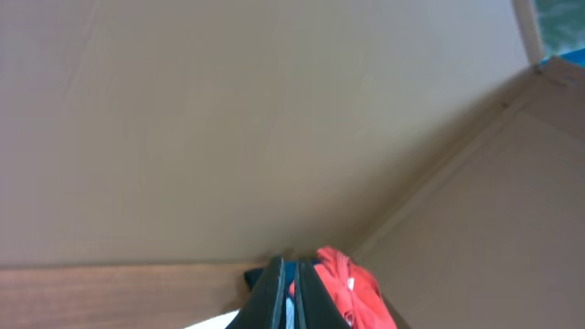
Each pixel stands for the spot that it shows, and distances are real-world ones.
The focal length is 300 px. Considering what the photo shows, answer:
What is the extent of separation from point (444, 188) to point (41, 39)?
84.9 cm

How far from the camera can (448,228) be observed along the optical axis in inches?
30.25

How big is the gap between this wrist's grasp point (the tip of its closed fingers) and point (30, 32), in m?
0.323

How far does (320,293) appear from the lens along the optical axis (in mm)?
68

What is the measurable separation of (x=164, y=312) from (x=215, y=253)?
15.1 cm

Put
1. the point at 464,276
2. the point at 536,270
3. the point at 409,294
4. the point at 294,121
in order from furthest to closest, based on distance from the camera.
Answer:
the point at 409,294
the point at 464,276
the point at 536,270
the point at 294,121

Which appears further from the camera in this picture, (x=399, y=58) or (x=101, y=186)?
(x=399, y=58)

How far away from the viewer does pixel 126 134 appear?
35.8 centimetres

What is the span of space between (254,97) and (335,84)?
13.9 cm

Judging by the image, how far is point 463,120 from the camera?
74.5 centimetres

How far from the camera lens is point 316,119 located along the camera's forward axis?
499 mm

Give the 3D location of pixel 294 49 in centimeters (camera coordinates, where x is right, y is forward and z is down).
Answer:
(0.2, 39.7, -15.5)

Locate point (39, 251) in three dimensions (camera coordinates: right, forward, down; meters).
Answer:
(-0.346, 0.401, 0.118)

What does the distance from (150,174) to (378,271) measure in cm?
71.4

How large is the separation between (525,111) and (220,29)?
75.2 cm

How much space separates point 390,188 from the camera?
78.7cm

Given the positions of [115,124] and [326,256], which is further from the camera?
[326,256]

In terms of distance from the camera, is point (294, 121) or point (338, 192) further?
point (338, 192)

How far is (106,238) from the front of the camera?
0.443 metres

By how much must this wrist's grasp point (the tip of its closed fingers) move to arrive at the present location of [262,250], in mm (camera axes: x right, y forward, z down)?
(-69, 588, 163)

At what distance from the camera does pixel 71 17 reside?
26.8cm

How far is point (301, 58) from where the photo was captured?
411 millimetres

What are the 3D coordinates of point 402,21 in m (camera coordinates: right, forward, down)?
(0.168, 0.454, -0.222)

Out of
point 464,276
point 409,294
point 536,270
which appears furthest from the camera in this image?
point 409,294

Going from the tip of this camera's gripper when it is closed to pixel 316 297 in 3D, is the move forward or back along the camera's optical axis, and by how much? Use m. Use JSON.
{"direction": "back", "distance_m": 0.029}

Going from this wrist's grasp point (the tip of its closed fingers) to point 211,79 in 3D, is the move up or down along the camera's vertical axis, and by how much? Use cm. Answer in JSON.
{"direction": "up", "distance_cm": 14.1}

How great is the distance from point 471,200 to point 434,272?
20.9cm
